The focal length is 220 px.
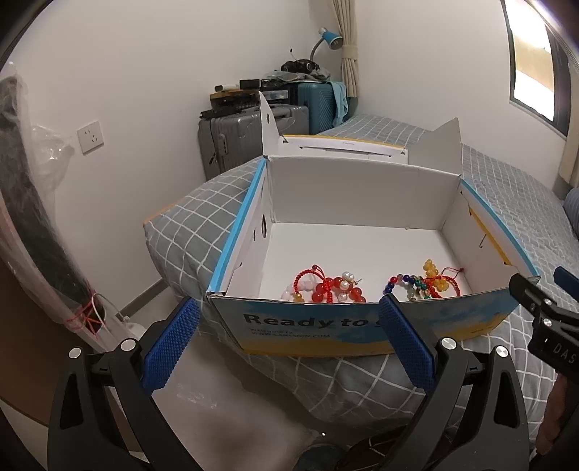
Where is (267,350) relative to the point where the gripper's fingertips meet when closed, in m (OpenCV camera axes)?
(-0.021, 0.079, 0.075)

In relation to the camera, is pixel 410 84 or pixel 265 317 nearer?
pixel 265 317

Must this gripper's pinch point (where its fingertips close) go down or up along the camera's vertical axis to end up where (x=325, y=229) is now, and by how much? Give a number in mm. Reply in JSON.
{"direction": "up", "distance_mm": 50}

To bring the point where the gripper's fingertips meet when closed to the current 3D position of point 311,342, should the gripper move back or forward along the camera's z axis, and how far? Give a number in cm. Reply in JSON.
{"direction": "forward", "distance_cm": 5.3}

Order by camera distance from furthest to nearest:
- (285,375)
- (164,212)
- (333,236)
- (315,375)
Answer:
(164,212), (333,236), (285,375), (315,375)

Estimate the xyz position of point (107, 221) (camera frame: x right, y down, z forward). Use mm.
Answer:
(-683, -62, 635)

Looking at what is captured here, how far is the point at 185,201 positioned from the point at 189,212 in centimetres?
5.8

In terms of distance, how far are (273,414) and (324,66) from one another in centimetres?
178.2

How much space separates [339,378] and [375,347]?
67mm

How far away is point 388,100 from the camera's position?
1.074m

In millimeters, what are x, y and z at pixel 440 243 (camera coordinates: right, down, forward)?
(278, 10, 337)

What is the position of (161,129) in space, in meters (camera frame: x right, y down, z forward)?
(-0.486, -0.416, 0.677)

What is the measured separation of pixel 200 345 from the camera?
777mm

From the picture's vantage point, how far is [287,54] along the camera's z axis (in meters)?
0.941

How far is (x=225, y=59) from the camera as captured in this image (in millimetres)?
720

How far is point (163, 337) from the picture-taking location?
0.072 metres

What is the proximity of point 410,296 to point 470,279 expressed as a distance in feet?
0.421

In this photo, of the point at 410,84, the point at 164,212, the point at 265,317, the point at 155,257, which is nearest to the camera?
the point at 265,317

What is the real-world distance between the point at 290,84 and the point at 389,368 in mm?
1128

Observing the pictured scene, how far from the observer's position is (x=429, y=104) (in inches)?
36.50

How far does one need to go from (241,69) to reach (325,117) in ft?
1.607

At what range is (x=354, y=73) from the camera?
995mm

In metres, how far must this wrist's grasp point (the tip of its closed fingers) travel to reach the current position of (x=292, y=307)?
0.014

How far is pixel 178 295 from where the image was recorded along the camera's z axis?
0.389 m

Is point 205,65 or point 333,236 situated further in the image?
point 205,65

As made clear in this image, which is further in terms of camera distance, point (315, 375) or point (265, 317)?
point (315, 375)

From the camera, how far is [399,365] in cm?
19.5
